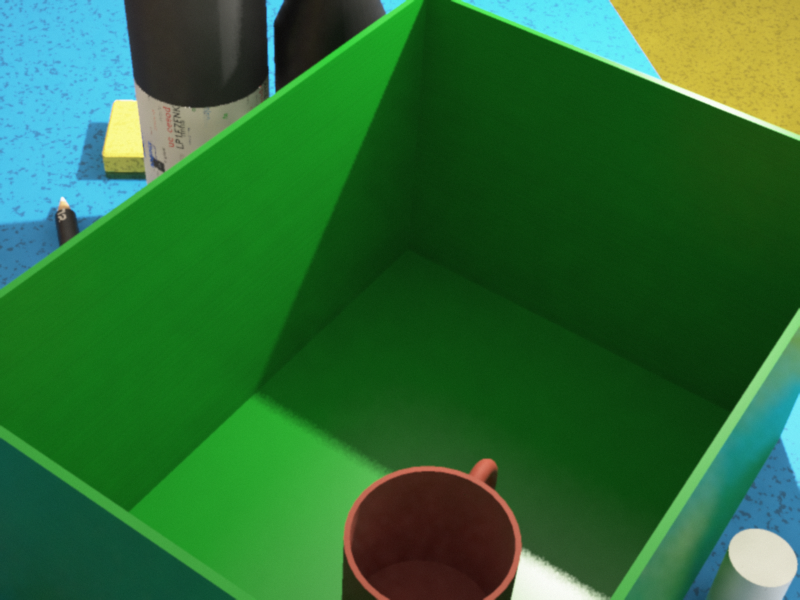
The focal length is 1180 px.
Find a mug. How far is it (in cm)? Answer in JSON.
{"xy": [431, 537], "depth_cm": 67.2}
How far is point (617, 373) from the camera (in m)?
0.807
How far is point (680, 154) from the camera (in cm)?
69.3
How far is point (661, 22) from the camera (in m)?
2.924
